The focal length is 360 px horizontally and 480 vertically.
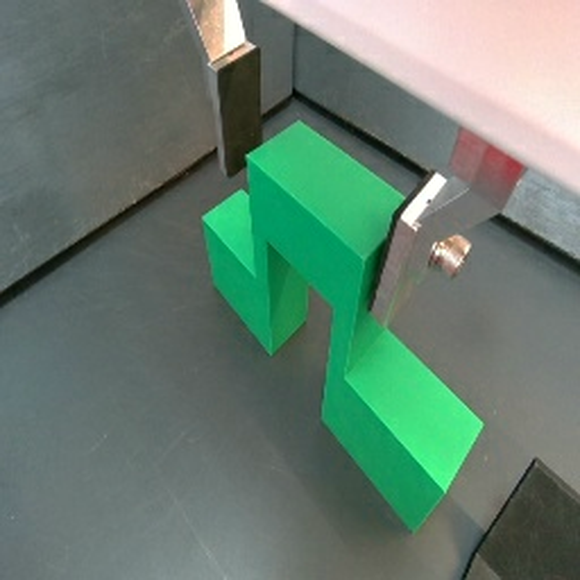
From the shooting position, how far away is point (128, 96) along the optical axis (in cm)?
27.2

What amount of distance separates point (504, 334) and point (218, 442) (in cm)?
18.0

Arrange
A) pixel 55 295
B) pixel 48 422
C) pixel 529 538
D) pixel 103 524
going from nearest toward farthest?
1. pixel 529 538
2. pixel 103 524
3. pixel 48 422
4. pixel 55 295

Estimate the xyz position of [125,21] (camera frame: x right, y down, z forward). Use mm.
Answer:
(-121, -157, 271)

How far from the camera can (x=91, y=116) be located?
0.847 feet

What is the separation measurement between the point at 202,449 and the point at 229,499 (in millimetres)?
25

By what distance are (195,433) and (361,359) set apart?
0.308ft

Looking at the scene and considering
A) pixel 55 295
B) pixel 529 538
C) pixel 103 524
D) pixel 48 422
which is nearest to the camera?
pixel 529 538

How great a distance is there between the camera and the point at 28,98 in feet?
0.779

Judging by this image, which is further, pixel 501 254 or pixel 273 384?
pixel 501 254

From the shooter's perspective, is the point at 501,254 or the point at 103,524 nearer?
the point at 103,524

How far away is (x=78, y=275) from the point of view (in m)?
0.248

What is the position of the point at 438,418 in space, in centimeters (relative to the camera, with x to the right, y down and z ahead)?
(6.4, 3.9, 14.6)

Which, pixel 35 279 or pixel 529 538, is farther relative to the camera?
pixel 35 279

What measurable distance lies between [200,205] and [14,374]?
0.491 feet

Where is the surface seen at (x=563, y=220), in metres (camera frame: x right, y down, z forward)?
(0.194, -0.037, 0.243)

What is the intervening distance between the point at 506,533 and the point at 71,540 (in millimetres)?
194

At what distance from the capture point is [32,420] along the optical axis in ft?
0.637

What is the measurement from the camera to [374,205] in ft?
0.417

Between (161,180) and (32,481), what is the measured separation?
0.594 feet

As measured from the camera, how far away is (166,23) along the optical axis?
28.7 cm

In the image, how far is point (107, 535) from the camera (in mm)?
165

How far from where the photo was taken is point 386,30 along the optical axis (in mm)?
69
